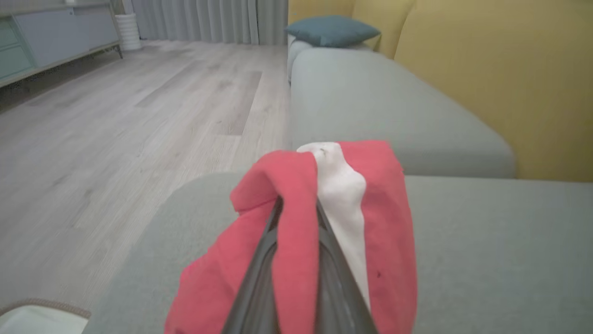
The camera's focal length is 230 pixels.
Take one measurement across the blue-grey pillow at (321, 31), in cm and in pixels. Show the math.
Real span ~ 62.2 cm
Opposite edges: (286, 31), (379, 31)
Span in the image = 379 - 286 = 93 px
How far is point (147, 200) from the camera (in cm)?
79.8
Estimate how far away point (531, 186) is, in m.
0.38
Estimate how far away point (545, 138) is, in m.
0.53
